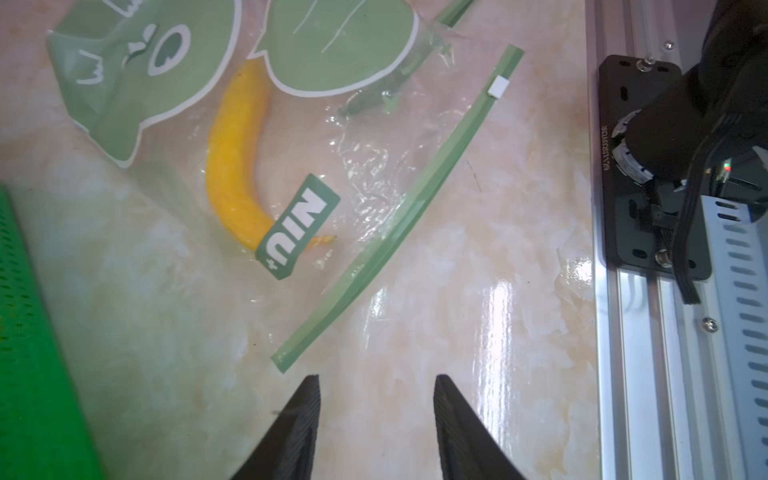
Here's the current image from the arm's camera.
Question: Distance the end effector must still advance to come level with the banana near [235, 167]?
Answer: 14.9 cm

Question: do i go right to grab the banana near [235, 167]? Return a boolean.
Answer: false

Question: From the gripper's perspective, how far above or below its aim is the banana near [235, 167]?
Answer: 3.8 cm up

